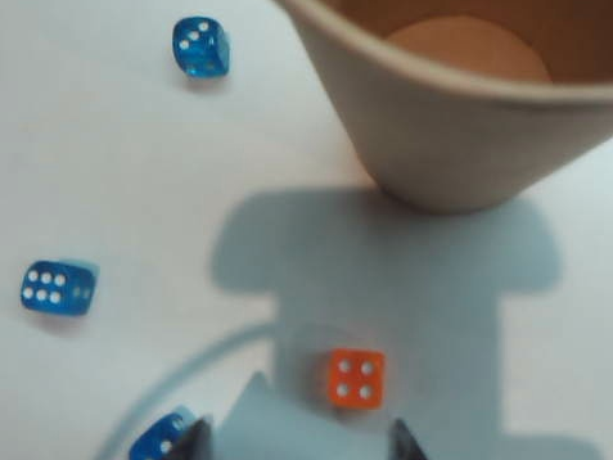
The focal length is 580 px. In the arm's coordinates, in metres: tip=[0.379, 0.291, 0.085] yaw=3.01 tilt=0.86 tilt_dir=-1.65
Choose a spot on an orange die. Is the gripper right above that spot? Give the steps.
Orange die: at (356, 377)
Going straight down, the gripper lands at: (327, 408)
Offset right in the picture: about 0.007 m
Offset up in the picture: about 0.007 m
Picture right, in the arm's axes = (cos(yaw), sin(yaw)) = (cos(3.01), sin(3.01)) = (-0.991, 0.131)
Picture up, in the arm's axes = (-sin(yaw), cos(yaw)) = (-0.131, -0.991)
Move = offset right * picture right + offset up * picture up = 0.007 * (-0.991, 0.131) + 0.007 * (-0.131, -0.991) = (-0.008, -0.006) m
New position = tip + move = (0.379, 0.291) + (-0.008, -0.006) = (0.371, 0.285) m
Length of the move = sqrt((-0.008)^2 + (-0.006)^2) = 0.010 m
Lined up (within 0.02 m)? 0.010 < 0.02, so yes
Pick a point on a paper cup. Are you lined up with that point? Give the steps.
Paper cup: at (476, 54)
Going straight down, the gripper lands at: (327, 408)
Offset right in the picture: about 0.036 m
Offset up in the picture: about 0.086 m
Picture right, in the arm's axes = (cos(yaw), sin(yaw)) = (cos(3.01), sin(3.01)) = (-0.991, 0.131)
Picture up, in the arm's axes = (-sin(yaw), cos(yaw)) = (-0.131, -0.991)
Move = offset right * picture right + offset up * picture up = 0.036 * (-0.991, 0.131) + 0.086 * (-0.131, -0.991) = (-0.047, -0.081) m
New position = tip + move = (0.379, 0.291) + (-0.047, -0.081) = (0.332, 0.210) m
Length of the move = sqrt((-0.047)^2 + (-0.081)^2) = 0.094 m
Lined up (within 0.02 m)? 0.094 >= 0.02, so no
